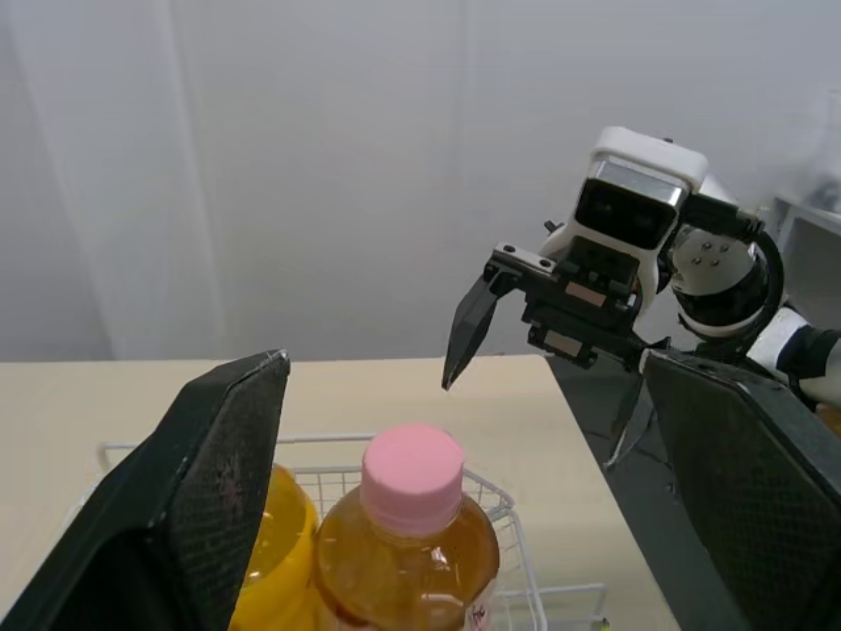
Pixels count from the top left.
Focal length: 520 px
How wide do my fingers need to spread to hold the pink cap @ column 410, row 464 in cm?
3.0
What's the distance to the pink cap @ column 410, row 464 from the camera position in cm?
15.7
